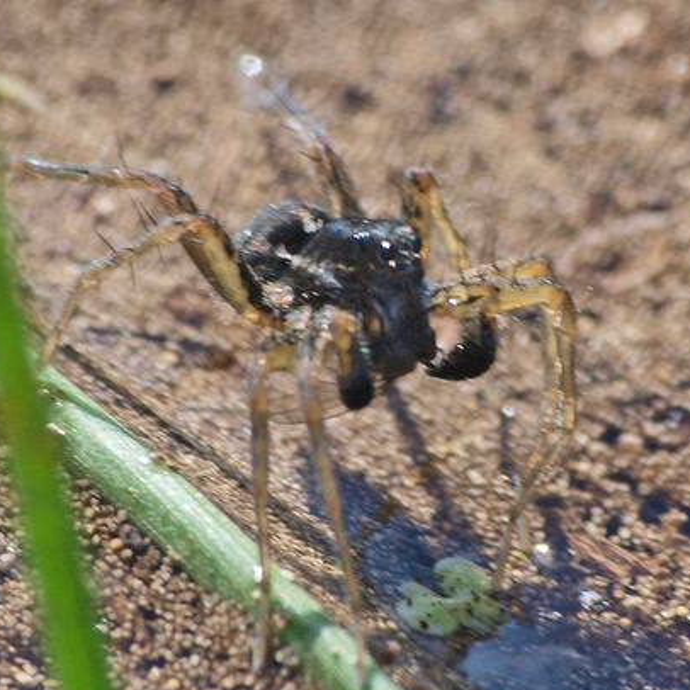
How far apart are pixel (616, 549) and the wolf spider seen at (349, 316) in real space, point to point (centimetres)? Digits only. 1.1
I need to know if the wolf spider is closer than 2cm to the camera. Nope
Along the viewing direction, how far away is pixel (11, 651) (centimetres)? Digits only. 4.1
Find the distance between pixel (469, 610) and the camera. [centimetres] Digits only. 4.5
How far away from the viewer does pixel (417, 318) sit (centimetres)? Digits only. 4.8
